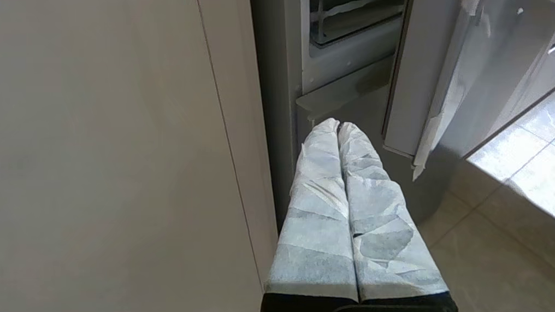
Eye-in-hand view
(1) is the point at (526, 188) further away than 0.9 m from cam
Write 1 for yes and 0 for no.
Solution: 1
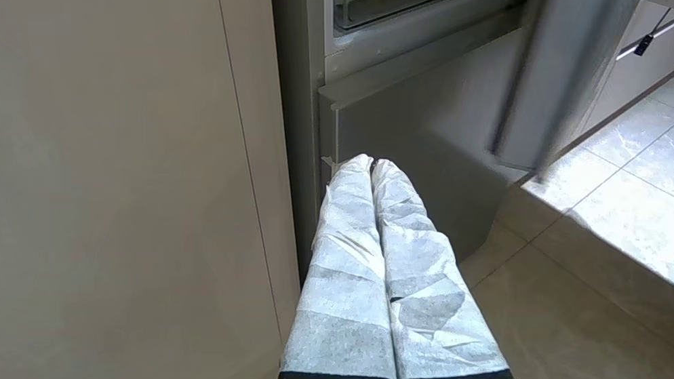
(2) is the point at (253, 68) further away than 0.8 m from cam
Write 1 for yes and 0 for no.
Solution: 0
